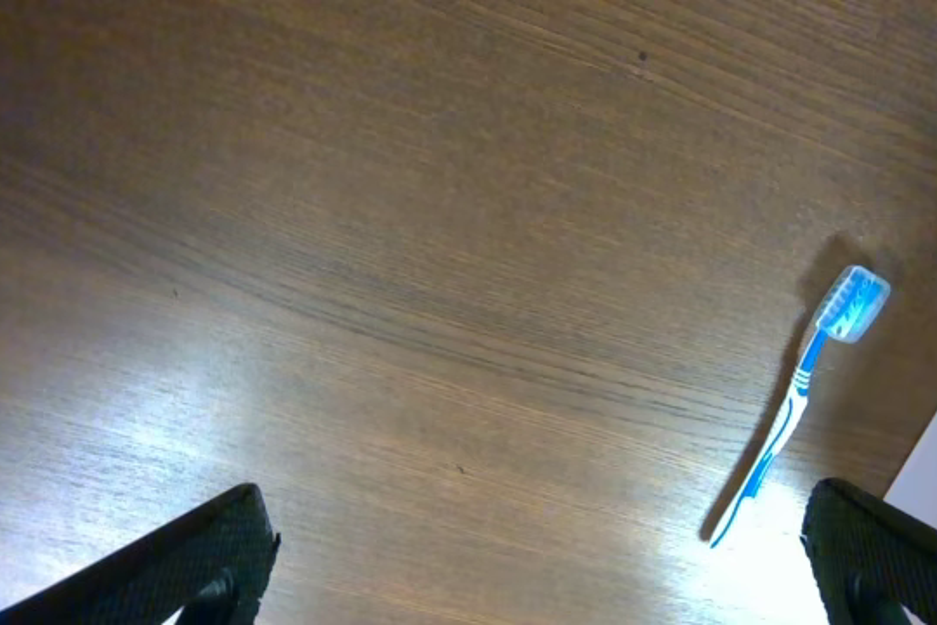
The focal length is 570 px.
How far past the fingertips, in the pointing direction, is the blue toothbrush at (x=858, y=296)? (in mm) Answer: Approximately 181 mm.
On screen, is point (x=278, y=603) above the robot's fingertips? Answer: No.
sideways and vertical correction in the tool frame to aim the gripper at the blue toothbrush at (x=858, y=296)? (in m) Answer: You'd move 0.155 m to the right and 0.041 m down.
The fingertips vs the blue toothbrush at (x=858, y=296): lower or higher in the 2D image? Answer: In the 2D image, the fingertips appear lower than the blue toothbrush at (x=858, y=296).
